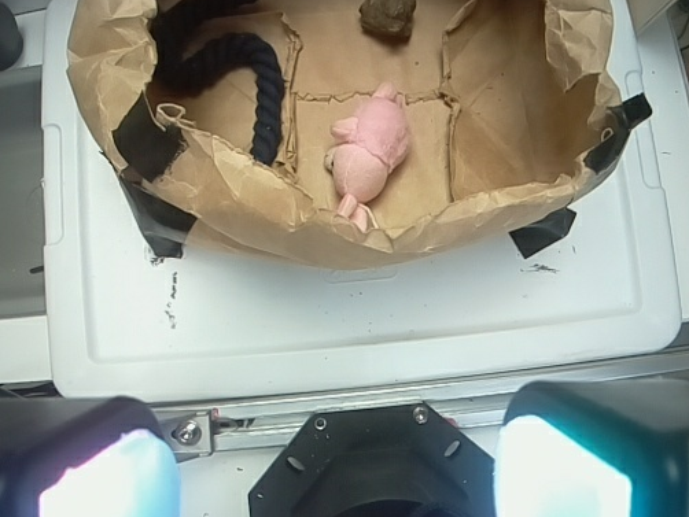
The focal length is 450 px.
(1) dist the rock at (387,10) to the spot at pixel (621,366)?
Solution: 270 mm.
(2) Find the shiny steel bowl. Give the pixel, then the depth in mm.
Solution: I don't see any shiny steel bowl in this image.
